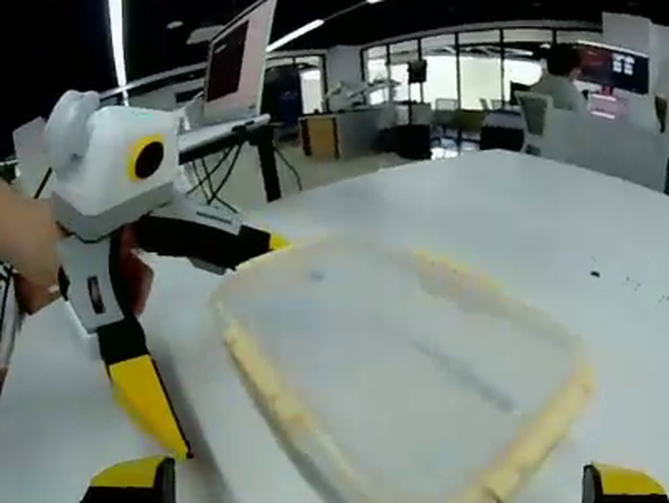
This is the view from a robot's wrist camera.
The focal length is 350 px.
- pixel [396, 119] camera range: 4.85 meters
- pixel [98, 396] camera range: 0.22 meters
- pixel [538, 223] camera range: 0.41 meters
